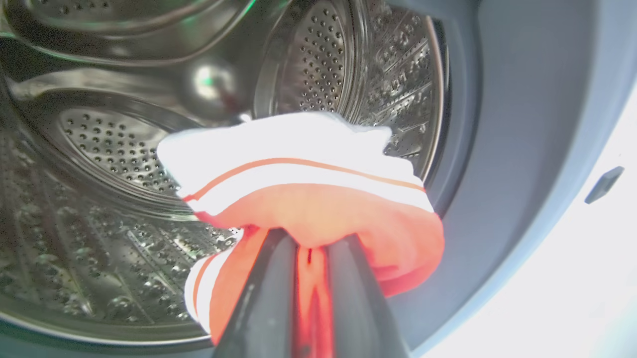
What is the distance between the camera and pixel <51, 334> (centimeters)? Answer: Estimated at 14.0 centimeters.
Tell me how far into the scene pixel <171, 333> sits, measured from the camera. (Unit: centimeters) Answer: Maybe 20.4 centimeters.
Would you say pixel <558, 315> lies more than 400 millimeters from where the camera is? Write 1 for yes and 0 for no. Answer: 0
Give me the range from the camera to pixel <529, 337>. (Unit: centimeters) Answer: Roughly 20.4 centimeters.
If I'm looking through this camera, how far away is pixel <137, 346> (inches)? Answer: Approximately 6.9 inches.
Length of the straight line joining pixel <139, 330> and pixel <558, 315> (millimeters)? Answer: About 348 millimeters.
